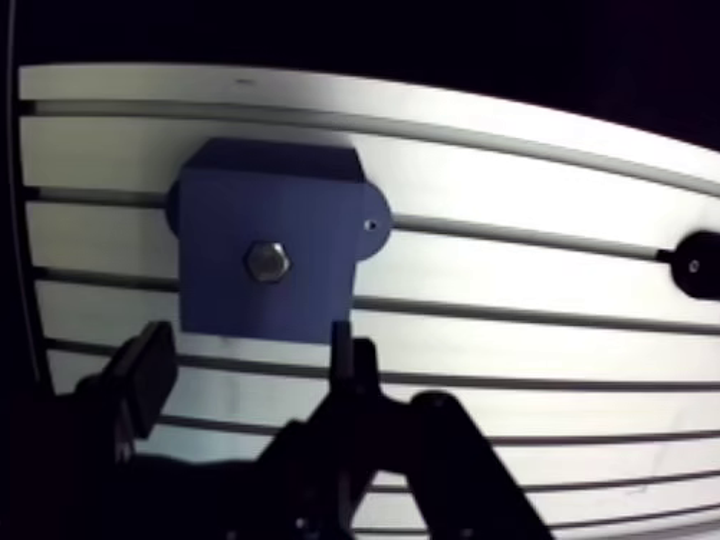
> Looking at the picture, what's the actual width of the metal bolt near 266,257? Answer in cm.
about 1.8 cm
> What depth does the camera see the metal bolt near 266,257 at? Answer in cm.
about 22.2 cm
